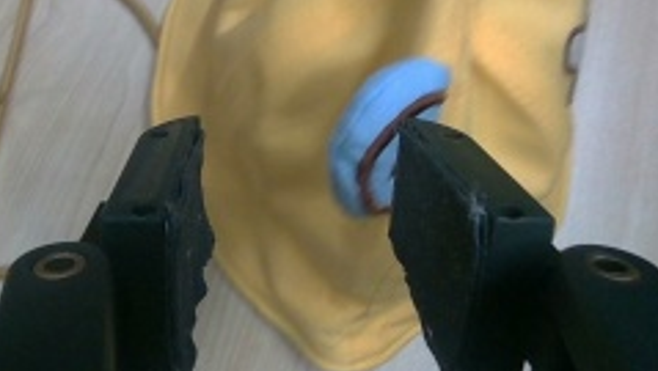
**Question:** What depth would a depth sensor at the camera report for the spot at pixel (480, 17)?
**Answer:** 18.8 centimetres

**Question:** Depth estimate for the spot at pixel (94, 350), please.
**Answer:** 5.8 centimetres

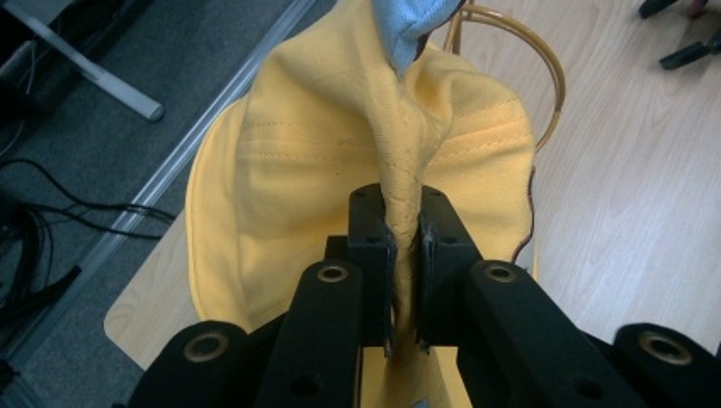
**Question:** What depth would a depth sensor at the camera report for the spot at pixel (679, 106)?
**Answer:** 43.2 centimetres

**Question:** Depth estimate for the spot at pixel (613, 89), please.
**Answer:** 45.4 centimetres

